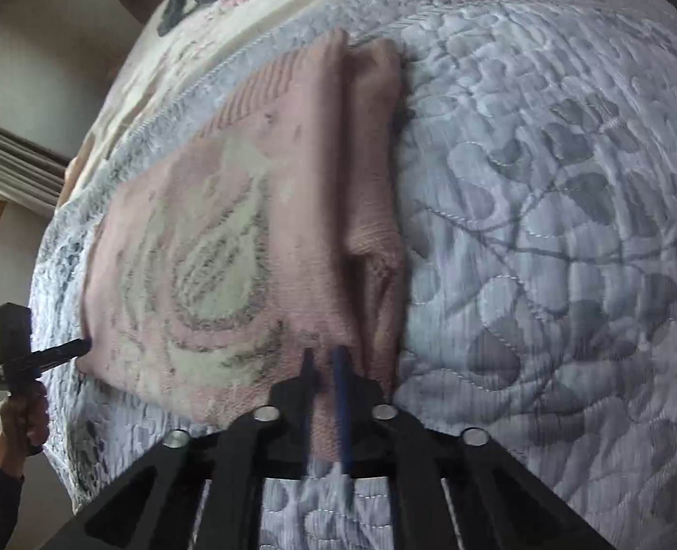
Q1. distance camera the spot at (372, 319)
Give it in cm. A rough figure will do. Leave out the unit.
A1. 11

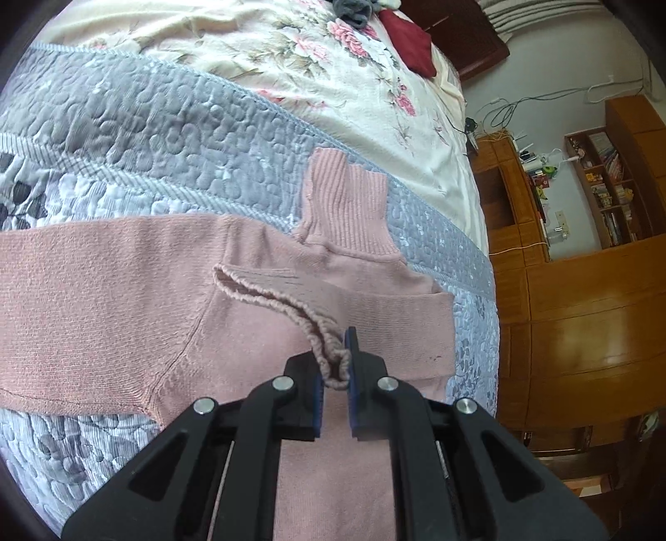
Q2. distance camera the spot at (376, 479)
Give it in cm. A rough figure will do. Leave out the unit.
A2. 27

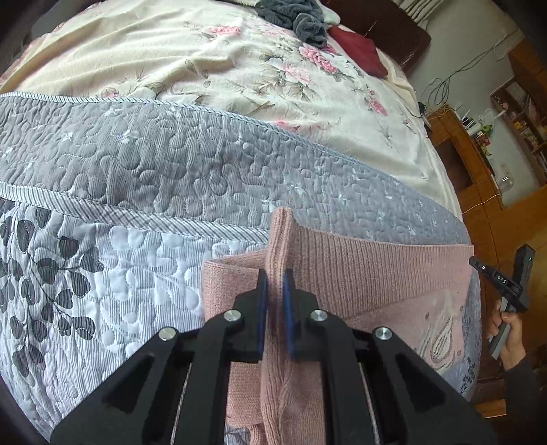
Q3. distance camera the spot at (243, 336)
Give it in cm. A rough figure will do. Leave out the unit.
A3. 7

